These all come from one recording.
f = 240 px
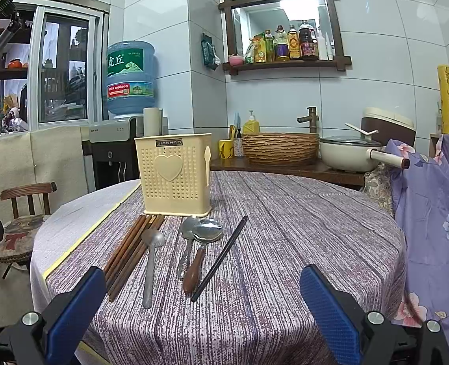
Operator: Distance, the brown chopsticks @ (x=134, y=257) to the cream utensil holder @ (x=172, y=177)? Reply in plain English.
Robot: Between the brown chopsticks @ (x=134, y=257) and the cream utensil holder @ (x=172, y=177), the distance is 7.3 inches.
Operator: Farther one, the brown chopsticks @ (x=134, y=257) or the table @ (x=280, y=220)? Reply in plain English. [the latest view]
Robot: Of the brown chopsticks @ (x=134, y=257) and the table @ (x=280, y=220), the camera is farther from the table.
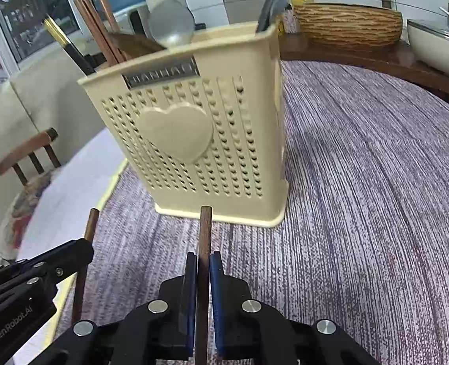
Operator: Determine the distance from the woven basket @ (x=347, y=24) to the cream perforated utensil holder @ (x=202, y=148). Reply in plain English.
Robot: Straight-line distance, the woven basket @ (x=347, y=24) to the cream perforated utensil holder @ (x=202, y=148): 25.2 inches.
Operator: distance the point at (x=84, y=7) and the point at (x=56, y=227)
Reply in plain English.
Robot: From the point at (x=84, y=7) to the point at (x=56, y=227) it is 10.5 inches.
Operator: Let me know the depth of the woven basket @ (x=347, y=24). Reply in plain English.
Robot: The woven basket @ (x=347, y=24) sits 19.5 inches from the camera.
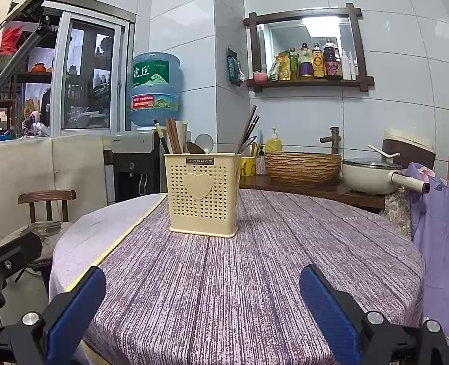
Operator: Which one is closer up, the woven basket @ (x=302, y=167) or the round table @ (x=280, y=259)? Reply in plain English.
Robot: In the depth comparison of the woven basket @ (x=302, y=167) and the round table @ (x=280, y=259), the closer one is the round table.
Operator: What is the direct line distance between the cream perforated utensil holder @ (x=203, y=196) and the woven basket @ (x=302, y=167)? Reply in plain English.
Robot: The cream perforated utensil holder @ (x=203, y=196) and the woven basket @ (x=302, y=167) sit about 25.6 inches from each other.
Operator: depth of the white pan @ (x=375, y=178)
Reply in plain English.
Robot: In camera coordinates, the white pan @ (x=375, y=178) has a depth of 31.1 inches.
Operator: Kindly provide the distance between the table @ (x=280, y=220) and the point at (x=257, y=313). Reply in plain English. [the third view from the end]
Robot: The vector from the table @ (x=280, y=220) to the point at (x=257, y=313) has a length of 9.7 inches.
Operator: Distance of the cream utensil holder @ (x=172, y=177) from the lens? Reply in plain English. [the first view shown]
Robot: The camera is separated from the cream utensil holder @ (x=172, y=177) by 17.3 inches.
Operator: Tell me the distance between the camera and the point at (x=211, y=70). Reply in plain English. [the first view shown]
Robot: The z-distance from the camera to the point at (x=211, y=70) is 50.7 inches.
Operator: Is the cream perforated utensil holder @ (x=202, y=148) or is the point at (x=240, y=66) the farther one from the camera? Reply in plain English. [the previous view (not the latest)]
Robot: Checking the cream perforated utensil holder @ (x=202, y=148) against the point at (x=240, y=66), the farther from the camera turns out to be the cream perforated utensil holder @ (x=202, y=148).
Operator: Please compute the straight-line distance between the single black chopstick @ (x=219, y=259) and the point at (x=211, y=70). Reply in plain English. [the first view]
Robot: Measured point to point, the single black chopstick @ (x=219, y=259) and the point at (x=211, y=70) are 49.0 inches apart.
